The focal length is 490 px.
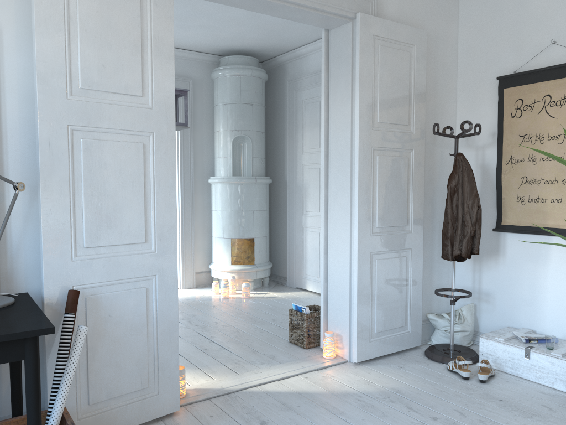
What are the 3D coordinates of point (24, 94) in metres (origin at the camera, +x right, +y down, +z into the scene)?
(-1.16, -0.57, 2.20)

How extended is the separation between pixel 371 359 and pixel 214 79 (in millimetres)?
3797

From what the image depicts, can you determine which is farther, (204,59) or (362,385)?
(204,59)

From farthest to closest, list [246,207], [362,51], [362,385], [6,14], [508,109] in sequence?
1. [246,207]
2. [508,109]
3. [362,51]
4. [362,385]
5. [6,14]

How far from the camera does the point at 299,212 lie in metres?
5.80

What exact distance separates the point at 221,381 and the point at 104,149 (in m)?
1.60

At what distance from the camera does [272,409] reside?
8.80 ft

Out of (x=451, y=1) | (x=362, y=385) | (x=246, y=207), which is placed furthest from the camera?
(x=246, y=207)

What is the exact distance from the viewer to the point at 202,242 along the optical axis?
6.05 m

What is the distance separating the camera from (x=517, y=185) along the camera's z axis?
3.50 metres

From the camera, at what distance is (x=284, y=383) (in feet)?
10.0

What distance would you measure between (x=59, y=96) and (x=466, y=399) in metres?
2.65

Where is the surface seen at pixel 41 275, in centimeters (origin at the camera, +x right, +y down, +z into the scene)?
(-106, 24, 214)

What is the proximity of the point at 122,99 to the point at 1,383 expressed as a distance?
4.63ft

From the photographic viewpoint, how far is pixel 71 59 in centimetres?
216

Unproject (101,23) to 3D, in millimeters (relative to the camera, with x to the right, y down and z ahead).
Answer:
(-830, -904, 2241)

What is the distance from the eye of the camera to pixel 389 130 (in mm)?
3397

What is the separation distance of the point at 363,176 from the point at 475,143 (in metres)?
1.13

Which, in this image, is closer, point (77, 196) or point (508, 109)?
point (77, 196)

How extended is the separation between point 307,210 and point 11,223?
380 centimetres

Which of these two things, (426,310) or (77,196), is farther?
(426,310)

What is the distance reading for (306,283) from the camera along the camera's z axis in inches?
226

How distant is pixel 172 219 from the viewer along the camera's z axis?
2.54 metres
